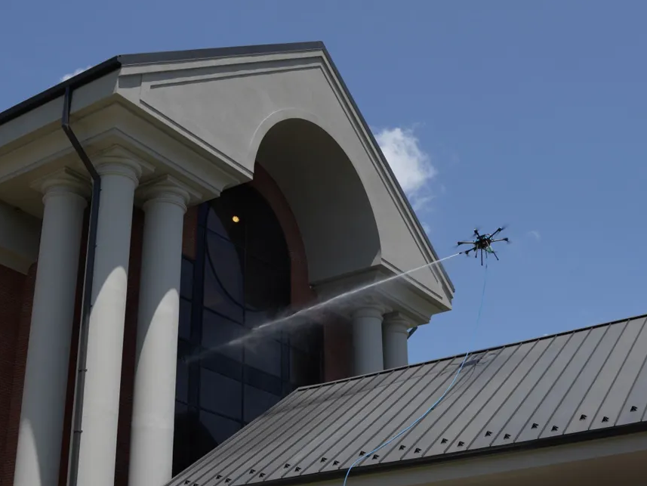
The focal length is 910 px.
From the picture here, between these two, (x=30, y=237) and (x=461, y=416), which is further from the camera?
(x=30, y=237)

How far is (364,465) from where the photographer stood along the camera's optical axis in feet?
32.8

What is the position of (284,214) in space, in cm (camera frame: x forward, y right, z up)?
(2213, -96, 70)

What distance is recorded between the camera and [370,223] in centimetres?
2189

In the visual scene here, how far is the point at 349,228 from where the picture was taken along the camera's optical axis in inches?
870

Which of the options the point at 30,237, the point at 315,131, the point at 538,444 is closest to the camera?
the point at 538,444

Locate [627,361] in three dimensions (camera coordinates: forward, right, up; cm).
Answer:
(1038, 347, -135)

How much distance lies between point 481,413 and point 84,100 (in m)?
8.60

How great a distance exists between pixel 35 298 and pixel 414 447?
312 inches

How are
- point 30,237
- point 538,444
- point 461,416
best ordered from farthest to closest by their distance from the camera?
1. point 30,237
2. point 461,416
3. point 538,444

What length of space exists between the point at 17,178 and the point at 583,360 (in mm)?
10497

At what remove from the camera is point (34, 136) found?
1595cm

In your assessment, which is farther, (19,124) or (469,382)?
(19,124)

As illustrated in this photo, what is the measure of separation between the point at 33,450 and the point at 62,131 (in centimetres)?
539

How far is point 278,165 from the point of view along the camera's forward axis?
21.7m

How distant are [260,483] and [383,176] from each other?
13276 mm

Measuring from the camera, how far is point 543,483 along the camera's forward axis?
9.64m

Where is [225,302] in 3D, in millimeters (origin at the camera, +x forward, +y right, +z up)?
(18822, -2033, -1235)

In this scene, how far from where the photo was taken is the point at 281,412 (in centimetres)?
1408

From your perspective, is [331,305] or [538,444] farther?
[331,305]

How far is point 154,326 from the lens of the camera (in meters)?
15.2

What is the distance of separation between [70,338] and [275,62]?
297 inches

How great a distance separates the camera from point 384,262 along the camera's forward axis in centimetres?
2171
